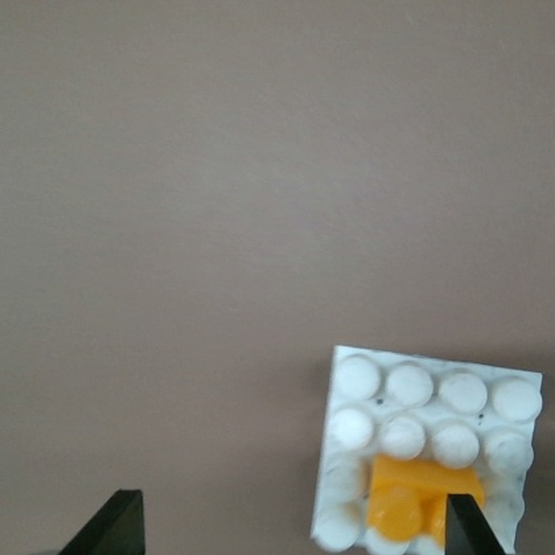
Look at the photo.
Query: the yellow block at pixel (422, 493) less than 110 mm from the end effector fingertips
Reply YES or NO.
Result: NO
